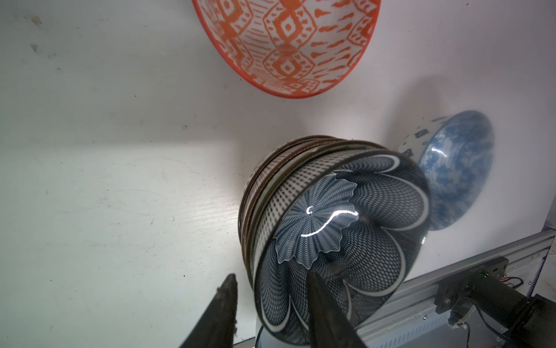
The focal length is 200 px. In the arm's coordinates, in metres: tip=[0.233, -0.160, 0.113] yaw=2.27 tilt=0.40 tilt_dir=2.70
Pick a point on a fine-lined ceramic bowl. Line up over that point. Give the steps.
Fine-lined ceramic bowl: pixel (450, 146)
Spot straight below the gripper: (236, 195)
Gap right in the picture ≈ 0.249 m
Gap up in the picture ≈ 0.032 m
Picture right, in the arm's axes = (cos(yaw), sin(yaw)) = (cos(2.27), sin(2.27)) = (-0.644, 0.765)
Picture up, in the arm's axes = (-sin(yaw), cos(yaw)) = (-0.765, -0.644)
Move = gap right × picture right + gap up × picture up = 0.249 × (-0.644, 0.765) + 0.032 × (-0.765, -0.644) = (-0.185, 0.170) m
Goal = tip + move = (0.233, -0.160) + (-0.185, 0.170) = (0.048, 0.010) m
Distance to move = √((-0.185)² + 0.170²) = 0.251 m
Lined up before the move (within 0.02 m)? 0.251 ≥ 0.02, so no
